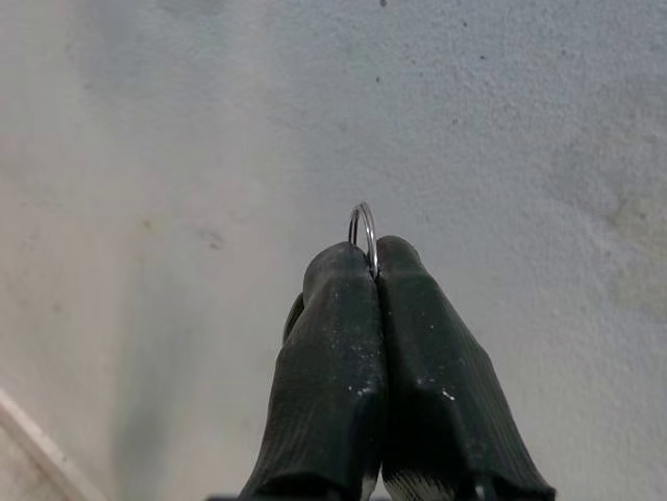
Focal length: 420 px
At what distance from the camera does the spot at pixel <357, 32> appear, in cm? 21.1cm
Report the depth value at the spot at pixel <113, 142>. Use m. 0.345m
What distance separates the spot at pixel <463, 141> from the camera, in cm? 20.0cm
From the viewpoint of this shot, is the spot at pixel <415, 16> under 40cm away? yes
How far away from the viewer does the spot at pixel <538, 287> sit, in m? 0.203m
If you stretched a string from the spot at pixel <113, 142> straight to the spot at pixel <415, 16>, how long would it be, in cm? 26.8cm
